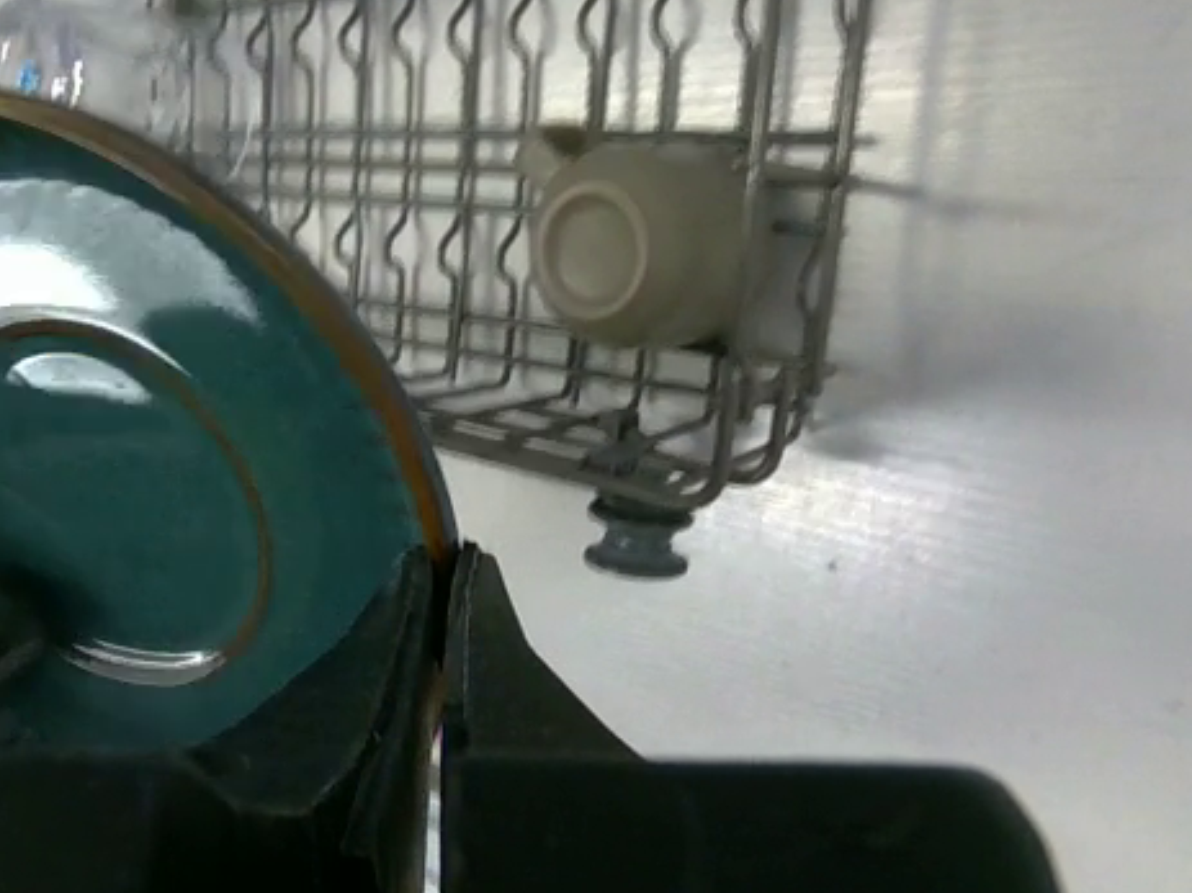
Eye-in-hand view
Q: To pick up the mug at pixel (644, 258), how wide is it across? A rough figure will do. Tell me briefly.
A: 6 centimeters
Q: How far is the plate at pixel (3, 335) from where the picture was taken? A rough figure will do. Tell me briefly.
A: 18 centimeters from the camera.
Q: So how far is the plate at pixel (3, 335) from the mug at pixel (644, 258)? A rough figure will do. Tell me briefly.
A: Around 17 centimeters, point to point.
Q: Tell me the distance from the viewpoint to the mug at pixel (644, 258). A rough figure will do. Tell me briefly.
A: 29 centimeters from the camera.
